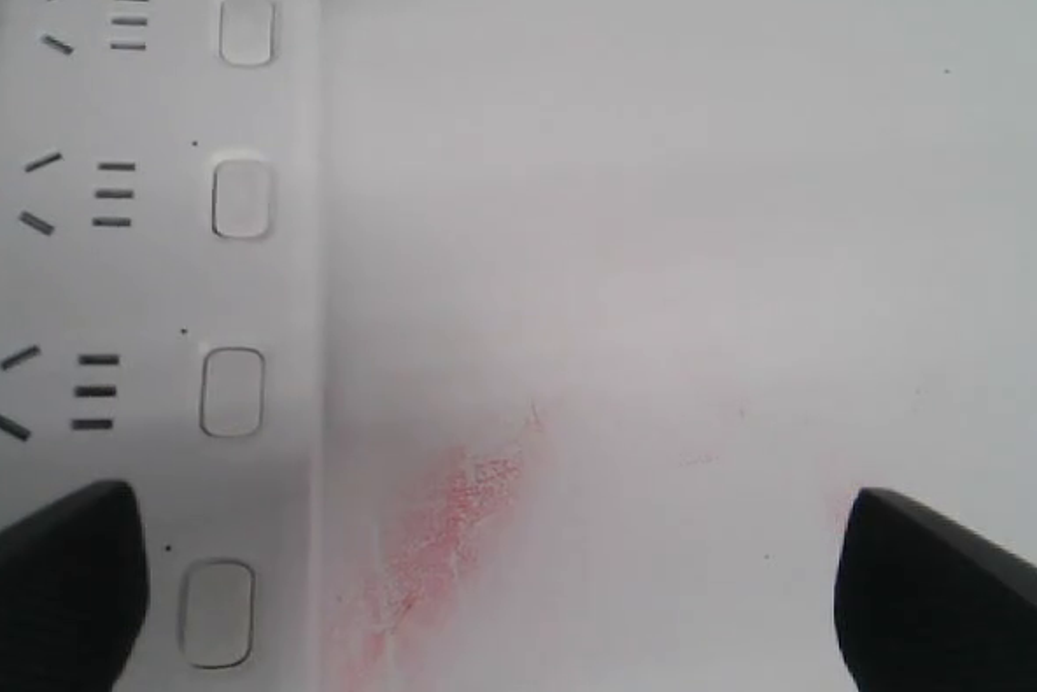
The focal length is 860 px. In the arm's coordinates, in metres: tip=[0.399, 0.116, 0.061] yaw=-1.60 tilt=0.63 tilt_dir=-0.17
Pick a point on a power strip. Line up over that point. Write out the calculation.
Power strip: pixel (130, 333)
Spot straight below the gripper: (447, 588)
Error right in the picture: about -0.067 m
Error up in the picture: about 0.049 m
Picture right, in the arm's axes = (cos(yaw), sin(yaw)) = (cos(-1.60), sin(-1.60)) = (-0.029, -1.000)
Picture up, in the arm's axes = (-sin(yaw), cos(yaw)) = (1.000, -0.029)
Move = error right * picture right + error up * picture up = -0.067 * (-0.029, -1.000) + 0.049 * (1.000, -0.029) = (0.051, 0.066) m
Target = tip + move = (0.399, 0.116) + (0.051, 0.066) = (0.450, 0.182) m
Length of the move = sqrt(0.051^2 + 0.066^2) = 0.083 m
Already lined up (within 0.02 m)? 0.083 >= 0.02, so no
